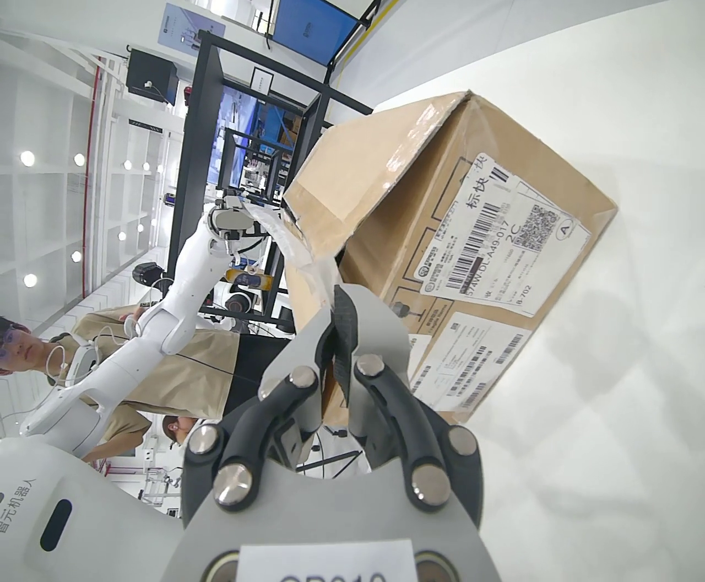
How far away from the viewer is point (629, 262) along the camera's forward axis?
0.556 ft

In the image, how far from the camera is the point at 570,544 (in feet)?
0.55

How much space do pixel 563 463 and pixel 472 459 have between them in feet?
0.67

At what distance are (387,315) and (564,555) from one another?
0.788ft

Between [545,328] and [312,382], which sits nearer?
[312,382]

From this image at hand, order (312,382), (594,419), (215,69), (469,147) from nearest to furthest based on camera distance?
1. (312,382)
2. (469,147)
3. (594,419)
4. (215,69)

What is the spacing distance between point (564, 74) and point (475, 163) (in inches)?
8.59

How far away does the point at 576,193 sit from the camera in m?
0.17

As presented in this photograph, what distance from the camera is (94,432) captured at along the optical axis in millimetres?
448

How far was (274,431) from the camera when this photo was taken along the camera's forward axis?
0.225 ft

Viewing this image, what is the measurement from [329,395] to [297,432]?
127 mm

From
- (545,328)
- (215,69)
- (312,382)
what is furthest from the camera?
(215,69)

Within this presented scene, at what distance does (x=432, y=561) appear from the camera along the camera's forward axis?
1.80 inches

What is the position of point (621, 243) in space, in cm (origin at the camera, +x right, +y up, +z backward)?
(19.7, 3.3, -17.7)

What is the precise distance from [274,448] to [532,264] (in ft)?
0.66

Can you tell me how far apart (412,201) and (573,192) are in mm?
115

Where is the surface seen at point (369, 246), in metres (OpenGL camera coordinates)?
(0.015, 0.030, -0.191)

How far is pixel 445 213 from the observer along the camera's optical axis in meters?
0.15

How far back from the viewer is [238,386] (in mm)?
920

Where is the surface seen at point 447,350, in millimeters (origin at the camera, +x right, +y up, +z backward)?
(78, -49, -207)

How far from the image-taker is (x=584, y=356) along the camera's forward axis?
0.19m

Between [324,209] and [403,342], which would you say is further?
[324,209]

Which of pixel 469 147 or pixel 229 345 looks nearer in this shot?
pixel 469 147
